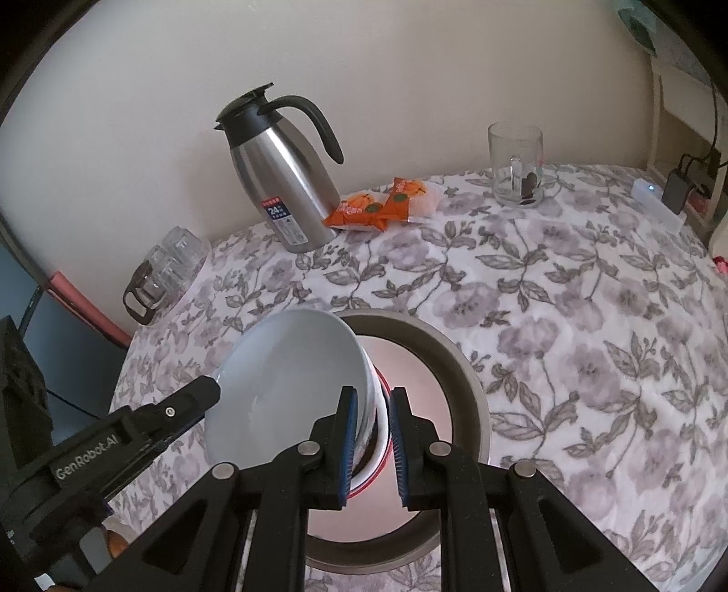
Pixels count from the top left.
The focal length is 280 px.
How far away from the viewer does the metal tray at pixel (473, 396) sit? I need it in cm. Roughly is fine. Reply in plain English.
The estimated depth of the metal tray at pixel (473, 396) from the camera is 19 cm.
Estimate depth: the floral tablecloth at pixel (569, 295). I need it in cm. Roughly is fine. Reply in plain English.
In camera coordinates, the floral tablecloth at pixel (569, 295) has a depth of 26 cm.
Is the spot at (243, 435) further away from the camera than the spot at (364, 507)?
no
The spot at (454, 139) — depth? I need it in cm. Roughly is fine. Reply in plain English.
The distance between the camera and the spot at (454, 139) comes out to 42 cm.
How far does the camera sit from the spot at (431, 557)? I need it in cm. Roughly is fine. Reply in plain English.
Seen from the camera, the spot at (431, 557) lies at a depth of 18 cm.
